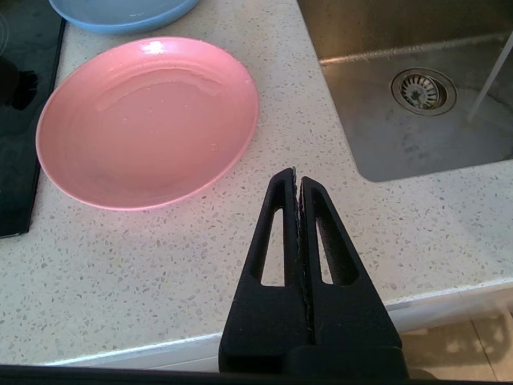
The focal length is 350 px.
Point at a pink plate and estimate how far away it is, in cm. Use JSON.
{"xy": [147, 121], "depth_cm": 34.6}
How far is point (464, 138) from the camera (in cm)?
57.3
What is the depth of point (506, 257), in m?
0.267
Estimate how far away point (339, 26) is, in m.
0.629
